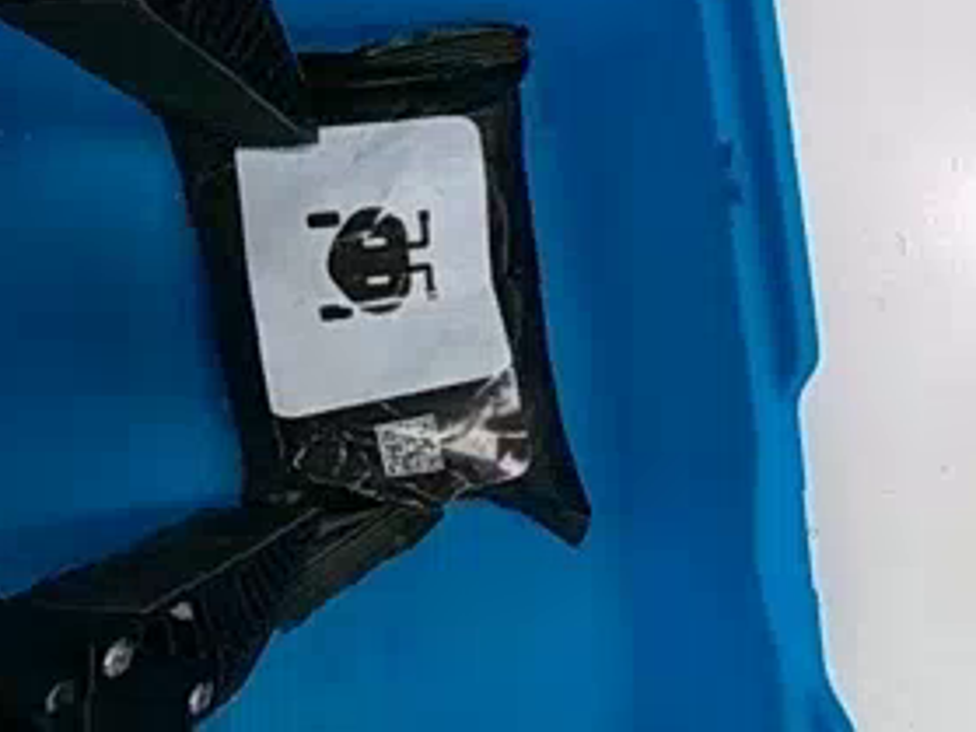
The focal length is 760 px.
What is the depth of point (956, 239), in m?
0.297
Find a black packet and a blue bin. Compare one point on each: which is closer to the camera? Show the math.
Black packet: pixel (435, 443), depth ≈ 18.6 cm
Blue bin: pixel (645, 632), depth ≈ 22.3 cm
Comparison: 18.6 < 22.3
Answer: black packet
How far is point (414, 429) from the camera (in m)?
0.184
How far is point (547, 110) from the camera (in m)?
0.228
